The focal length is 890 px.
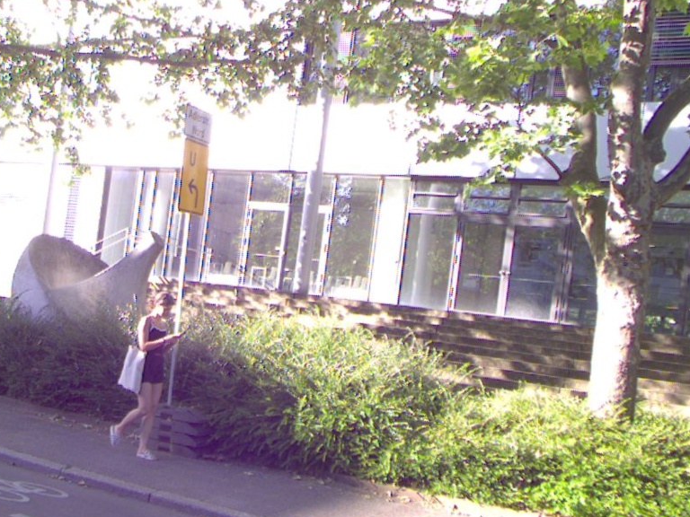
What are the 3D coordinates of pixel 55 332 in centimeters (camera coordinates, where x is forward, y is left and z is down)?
(1071, 363, 89)

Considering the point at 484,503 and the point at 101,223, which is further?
the point at 101,223

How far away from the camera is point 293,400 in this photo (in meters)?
8.99

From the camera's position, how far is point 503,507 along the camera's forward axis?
8231mm

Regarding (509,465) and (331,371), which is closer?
(509,465)

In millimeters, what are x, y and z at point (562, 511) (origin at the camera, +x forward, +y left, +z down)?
(8066, -1837, 2114)

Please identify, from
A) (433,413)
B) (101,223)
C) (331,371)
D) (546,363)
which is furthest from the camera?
(101,223)

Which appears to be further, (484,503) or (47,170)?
(47,170)

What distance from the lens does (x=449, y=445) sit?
8.50 metres

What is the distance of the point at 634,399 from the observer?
28.1 feet

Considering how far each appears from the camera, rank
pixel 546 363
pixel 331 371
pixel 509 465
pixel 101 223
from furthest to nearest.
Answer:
1. pixel 101 223
2. pixel 546 363
3. pixel 331 371
4. pixel 509 465

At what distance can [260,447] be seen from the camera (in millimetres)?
9015

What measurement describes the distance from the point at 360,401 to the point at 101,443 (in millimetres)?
2714

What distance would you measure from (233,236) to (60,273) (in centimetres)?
2132

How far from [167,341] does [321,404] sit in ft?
5.40

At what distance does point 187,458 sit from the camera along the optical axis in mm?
8894

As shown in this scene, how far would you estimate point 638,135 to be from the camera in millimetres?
8564

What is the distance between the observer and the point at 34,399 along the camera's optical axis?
1031cm

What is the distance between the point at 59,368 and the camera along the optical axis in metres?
10.1

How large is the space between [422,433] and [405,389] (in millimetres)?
560

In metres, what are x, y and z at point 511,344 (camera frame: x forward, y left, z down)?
(16.13, -2.80, 1.45)

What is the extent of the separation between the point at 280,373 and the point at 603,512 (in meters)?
3.25

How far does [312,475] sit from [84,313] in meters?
3.87
